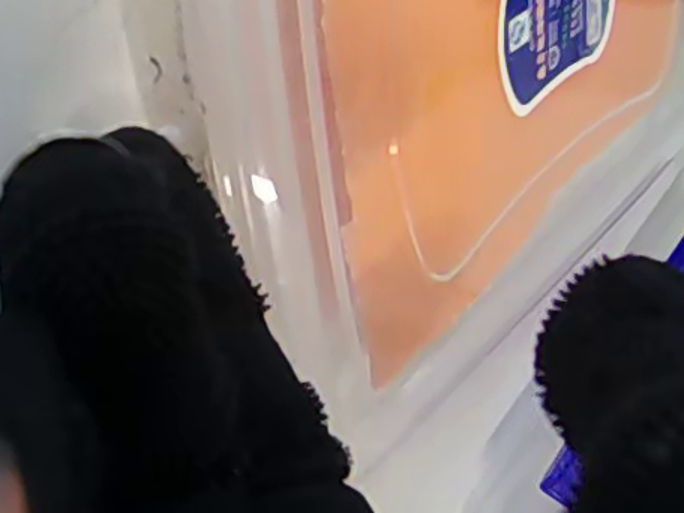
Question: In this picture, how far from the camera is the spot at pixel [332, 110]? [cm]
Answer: 13.2cm

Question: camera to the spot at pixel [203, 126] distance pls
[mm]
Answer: 118mm

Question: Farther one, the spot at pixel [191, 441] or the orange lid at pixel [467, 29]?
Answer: The orange lid at pixel [467, 29]

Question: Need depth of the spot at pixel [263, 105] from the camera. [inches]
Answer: 4.8in

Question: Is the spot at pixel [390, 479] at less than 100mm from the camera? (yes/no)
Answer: No

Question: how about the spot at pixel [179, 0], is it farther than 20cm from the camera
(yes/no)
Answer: No

